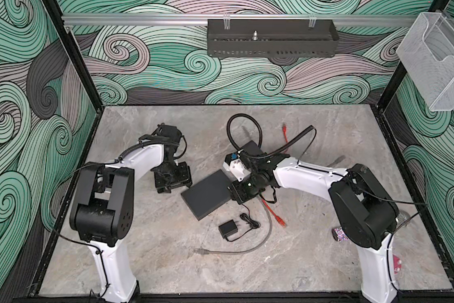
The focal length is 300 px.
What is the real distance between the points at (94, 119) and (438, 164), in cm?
129.9
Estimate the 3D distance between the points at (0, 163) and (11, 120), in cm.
11.5
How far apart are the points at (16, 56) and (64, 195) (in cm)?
48.1
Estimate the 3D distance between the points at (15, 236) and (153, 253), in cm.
36.5
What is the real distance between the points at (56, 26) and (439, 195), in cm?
136.3
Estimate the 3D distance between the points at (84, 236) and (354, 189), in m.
0.511
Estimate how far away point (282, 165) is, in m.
0.705
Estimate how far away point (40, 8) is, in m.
0.910
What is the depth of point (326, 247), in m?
0.873
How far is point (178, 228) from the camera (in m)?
0.907
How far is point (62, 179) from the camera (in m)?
1.018
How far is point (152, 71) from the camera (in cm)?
117.4
